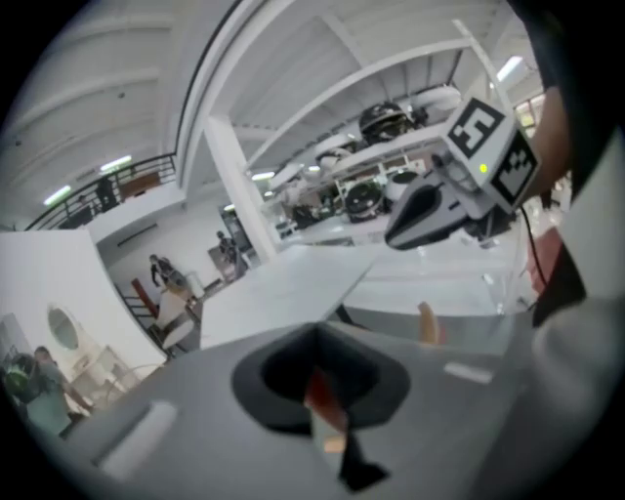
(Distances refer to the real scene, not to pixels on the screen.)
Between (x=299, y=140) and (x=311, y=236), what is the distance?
2.876 feet

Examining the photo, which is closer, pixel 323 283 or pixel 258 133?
pixel 323 283

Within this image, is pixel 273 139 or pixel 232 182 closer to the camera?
pixel 273 139

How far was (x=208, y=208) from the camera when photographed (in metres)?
3.953

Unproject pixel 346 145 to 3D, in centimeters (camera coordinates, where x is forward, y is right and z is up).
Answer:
(82.7, 21.3, 68.3)

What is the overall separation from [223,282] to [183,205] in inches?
102.30

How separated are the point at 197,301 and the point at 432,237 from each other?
15.590 ft

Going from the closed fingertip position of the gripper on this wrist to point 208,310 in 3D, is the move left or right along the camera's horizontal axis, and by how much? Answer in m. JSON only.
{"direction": "left", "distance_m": 0.545}

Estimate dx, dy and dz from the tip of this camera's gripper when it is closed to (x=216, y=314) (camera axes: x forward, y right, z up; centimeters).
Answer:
(44.3, -43.9, -23.3)

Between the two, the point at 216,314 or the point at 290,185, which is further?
the point at 290,185

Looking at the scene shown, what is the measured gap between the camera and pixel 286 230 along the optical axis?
6510 mm

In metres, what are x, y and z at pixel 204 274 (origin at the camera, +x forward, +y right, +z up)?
(3.779, -3.246, -0.726)

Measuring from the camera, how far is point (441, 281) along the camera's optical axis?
1186 millimetres

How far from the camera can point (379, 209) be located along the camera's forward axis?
0.935m

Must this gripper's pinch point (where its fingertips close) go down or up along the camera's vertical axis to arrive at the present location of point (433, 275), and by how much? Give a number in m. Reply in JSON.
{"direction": "down", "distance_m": 0.105}

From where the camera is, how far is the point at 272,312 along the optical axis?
0.434 meters

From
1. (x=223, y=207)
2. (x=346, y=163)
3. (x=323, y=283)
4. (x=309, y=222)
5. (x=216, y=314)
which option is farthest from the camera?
(x=223, y=207)

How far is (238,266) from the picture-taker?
1157 millimetres

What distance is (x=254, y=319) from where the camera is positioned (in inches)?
17.05

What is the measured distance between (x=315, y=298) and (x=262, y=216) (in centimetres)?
131.0

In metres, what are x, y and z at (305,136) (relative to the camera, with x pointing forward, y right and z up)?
(1.075, -0.070, 0.986)

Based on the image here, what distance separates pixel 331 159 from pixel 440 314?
4.214ft

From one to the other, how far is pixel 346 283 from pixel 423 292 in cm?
126.7

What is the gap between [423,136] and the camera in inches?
18.89

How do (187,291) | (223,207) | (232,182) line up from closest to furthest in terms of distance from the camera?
(232,182) → (187,291) → (223,207)

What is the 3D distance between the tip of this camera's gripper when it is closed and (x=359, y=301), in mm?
1490

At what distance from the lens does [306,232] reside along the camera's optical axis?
4.855 feet
